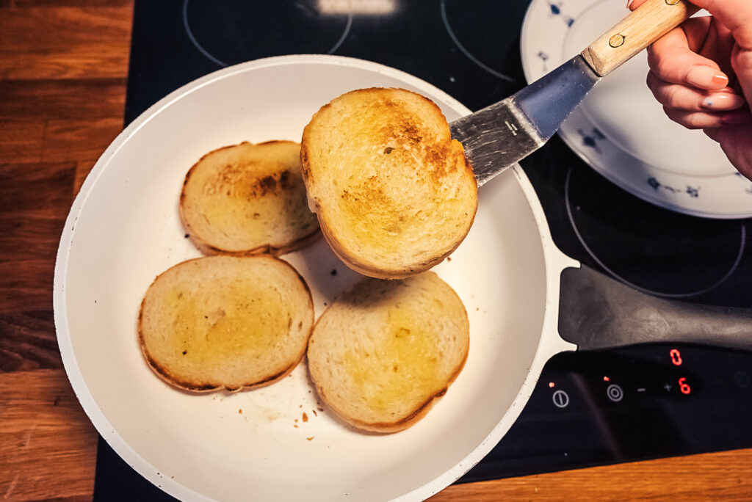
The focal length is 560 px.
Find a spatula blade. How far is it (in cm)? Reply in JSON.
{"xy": [522, 119], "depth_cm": 30.7}
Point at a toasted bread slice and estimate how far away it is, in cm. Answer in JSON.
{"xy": [388, 181], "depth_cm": 28.4}
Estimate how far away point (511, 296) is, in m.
0.344
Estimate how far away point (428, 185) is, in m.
0.287
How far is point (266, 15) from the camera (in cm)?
42.1
